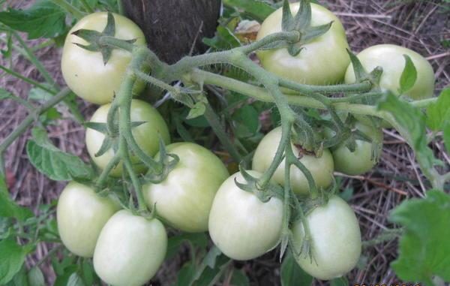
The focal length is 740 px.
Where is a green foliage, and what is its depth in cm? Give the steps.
Pixel: (55, 160)
Opposite edges: (27, 143), (88, 179)
Span in pixels = sqrt((88 - 27)^2 + (179 - 143)^2) = 71 px
Real span ≈ 4.9 cm
Distance from the camera = focal length * real span / span in pixels = 740 * 4.9 / 71 = 51.1 cm
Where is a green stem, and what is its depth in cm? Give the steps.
Pixel: (291, 98)
Opposite edges: (192, 80), (435, 100)
Span in pixels = sqrt((435 - 192)^2 + (100 - 80)^2) = 244 px
Real span ≈ 15.6 cm
Distance from the camera = focal length * real span / span in pixels = 740 * 15.6 / 244 = 47.3 cm
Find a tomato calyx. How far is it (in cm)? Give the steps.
Pixel: (97, 39)
Opposite edges: (73, 43), (135, 39)
Span in pixels = sqrt((135 - 73)^2 + (43 - 39)^2) = 62 px
Real span ≈ 4.0 cm
Distance from the camera = focal length * real span / span in pixels = 740 * 4.0 / 62 = 47.7 cm
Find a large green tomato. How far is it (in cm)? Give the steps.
Pixel: (92, 62)
Opposite edges: (82, 97), (118, 15)
Span in pixels = sqrt((118 - 82)^2 + (97 - 15)^2) = 90 px
Real span ≈ 6.0 cm
Distance from the camera = focal length * real span / span in pixels = 740 * 6.0 / 90 = 49.3 cm
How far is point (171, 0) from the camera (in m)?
0.53
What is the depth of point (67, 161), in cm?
50.4
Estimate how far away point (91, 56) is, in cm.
48.8
